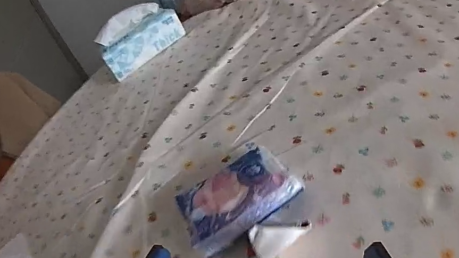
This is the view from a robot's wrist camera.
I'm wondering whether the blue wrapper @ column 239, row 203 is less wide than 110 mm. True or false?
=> true
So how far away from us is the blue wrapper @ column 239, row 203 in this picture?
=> approximately 188 mm
